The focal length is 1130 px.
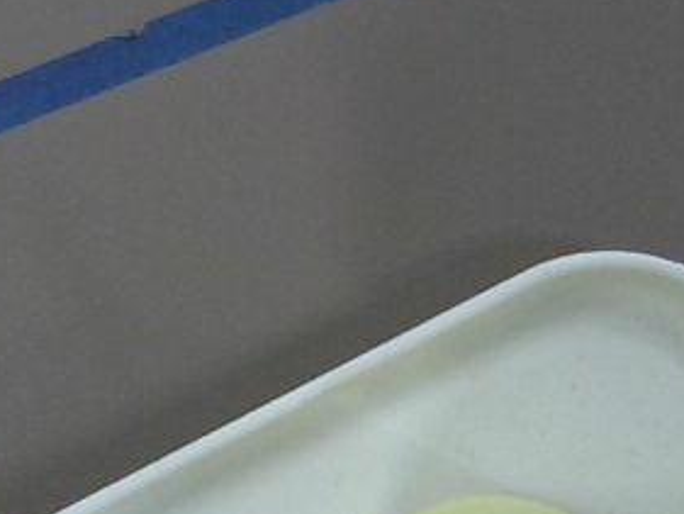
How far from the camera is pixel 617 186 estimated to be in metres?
0.223

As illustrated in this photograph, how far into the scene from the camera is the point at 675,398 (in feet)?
0.733

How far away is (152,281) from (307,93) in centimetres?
4.8

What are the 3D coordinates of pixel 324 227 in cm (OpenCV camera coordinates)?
(-0.3, -0.6, 22.2)

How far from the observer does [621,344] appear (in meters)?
0.223

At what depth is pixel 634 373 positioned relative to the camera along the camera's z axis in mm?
223

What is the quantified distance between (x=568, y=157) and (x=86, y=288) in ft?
0.321

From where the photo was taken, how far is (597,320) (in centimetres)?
22.2

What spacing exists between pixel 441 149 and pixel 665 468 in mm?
74

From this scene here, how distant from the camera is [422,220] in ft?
0.729

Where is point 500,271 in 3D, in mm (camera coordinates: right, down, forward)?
(31, 3, 223)

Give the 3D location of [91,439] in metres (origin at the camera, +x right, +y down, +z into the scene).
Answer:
(-0.049, 0.035, 0.221)

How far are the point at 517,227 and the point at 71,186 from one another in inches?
3.45

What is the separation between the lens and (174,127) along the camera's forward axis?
0.220 m

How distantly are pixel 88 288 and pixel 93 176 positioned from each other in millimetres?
22

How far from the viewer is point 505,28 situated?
0.222 metres

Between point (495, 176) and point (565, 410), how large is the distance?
0.047 metres

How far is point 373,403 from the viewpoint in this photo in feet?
0.726
